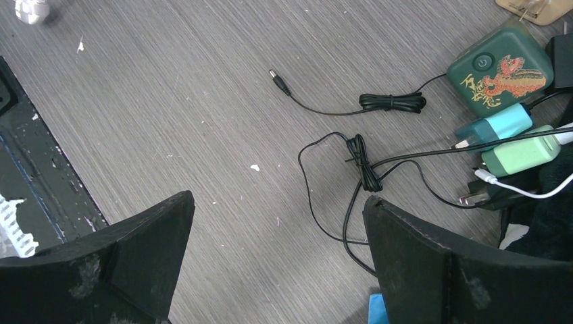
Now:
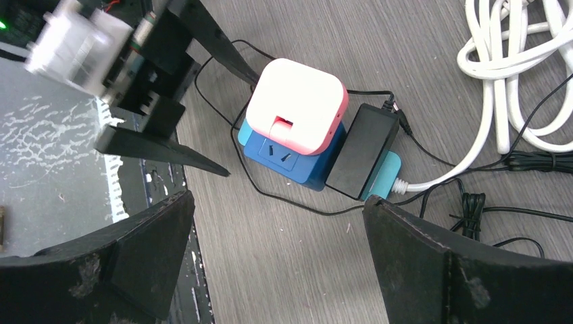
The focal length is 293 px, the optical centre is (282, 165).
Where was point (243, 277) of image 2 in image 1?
[203, 301]
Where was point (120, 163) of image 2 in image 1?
[35, 244]
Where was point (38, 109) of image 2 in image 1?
out of view
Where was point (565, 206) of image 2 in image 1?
[422, 145]
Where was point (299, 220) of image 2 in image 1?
[234, 231]
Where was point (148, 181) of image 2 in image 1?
hidden
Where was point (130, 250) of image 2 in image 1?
on the gripper
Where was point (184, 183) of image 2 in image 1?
hidden
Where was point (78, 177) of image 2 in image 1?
out of view
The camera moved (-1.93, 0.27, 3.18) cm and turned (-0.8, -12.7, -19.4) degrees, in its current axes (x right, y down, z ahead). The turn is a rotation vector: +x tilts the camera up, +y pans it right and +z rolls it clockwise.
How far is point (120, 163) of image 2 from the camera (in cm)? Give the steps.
In image 1: (35, 244)
Lens distortion: small
Corrected for the turn = (35, 244) rotated by (0.8, 12.7, 19.4) degrees = (120, 165)
Disparity in y = 165 - 163 = 2 px, too small to triangulate
Estimated depth: about 40.2 cm
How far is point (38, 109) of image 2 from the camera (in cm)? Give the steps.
In image 1: out of view, so can't triangulate
Estimated depth: about 48.1 cm
